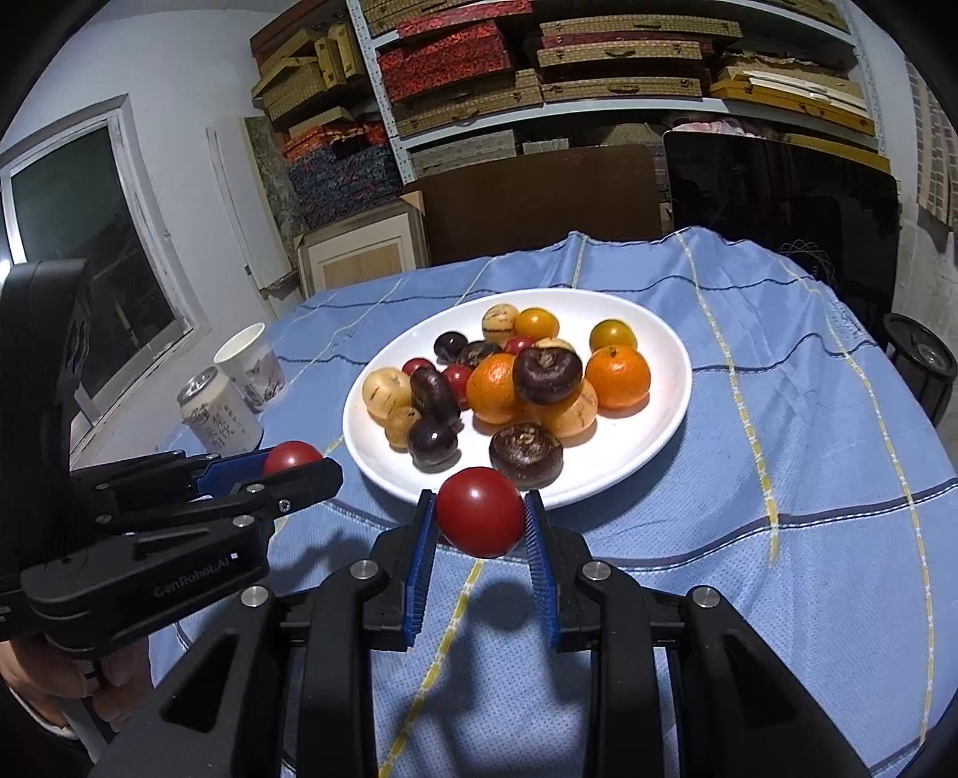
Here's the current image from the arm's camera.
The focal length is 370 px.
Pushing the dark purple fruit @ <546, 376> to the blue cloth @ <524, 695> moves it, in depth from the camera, closer
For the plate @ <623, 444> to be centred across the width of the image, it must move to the left.
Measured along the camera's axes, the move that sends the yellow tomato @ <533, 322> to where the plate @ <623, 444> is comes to 0.044 m right, 0.093 m down and 0.084 m back.
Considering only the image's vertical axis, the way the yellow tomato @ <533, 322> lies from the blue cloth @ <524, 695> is up.
